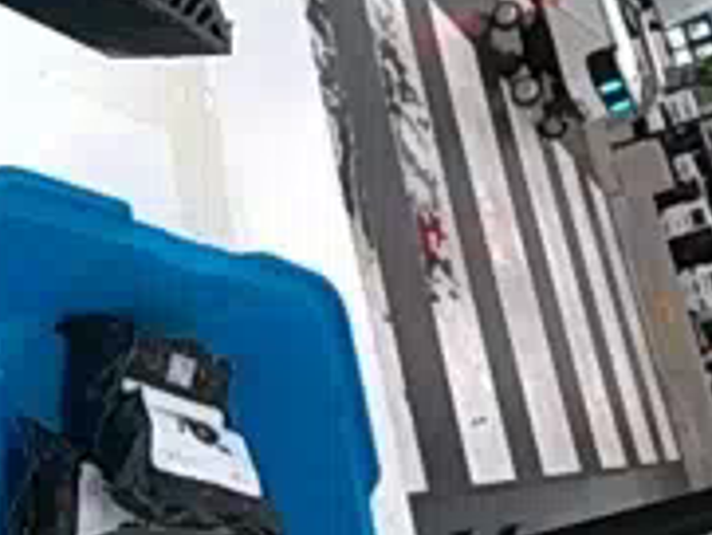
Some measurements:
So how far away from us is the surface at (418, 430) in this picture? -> 98.1 in.
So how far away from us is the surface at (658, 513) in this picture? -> 59.9 in.
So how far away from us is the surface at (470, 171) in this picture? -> 146.1 in.
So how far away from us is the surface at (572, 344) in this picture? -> 171.8 in.
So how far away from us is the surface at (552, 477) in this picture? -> 134.6 in.
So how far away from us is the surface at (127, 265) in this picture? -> 15.7 in.
